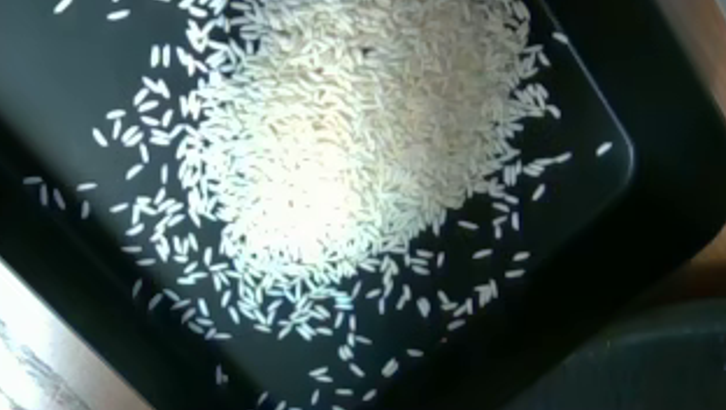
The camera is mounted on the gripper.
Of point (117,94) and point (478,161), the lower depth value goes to point (117,94).
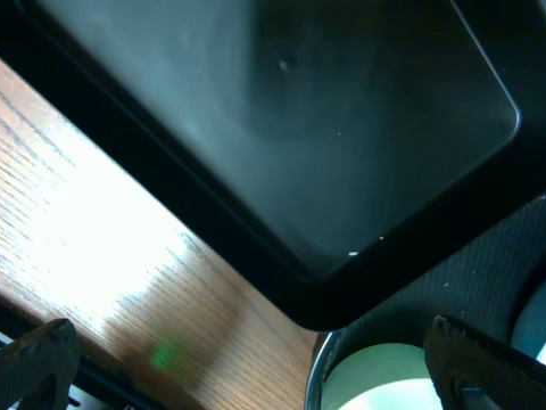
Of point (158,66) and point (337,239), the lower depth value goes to point (158,66).
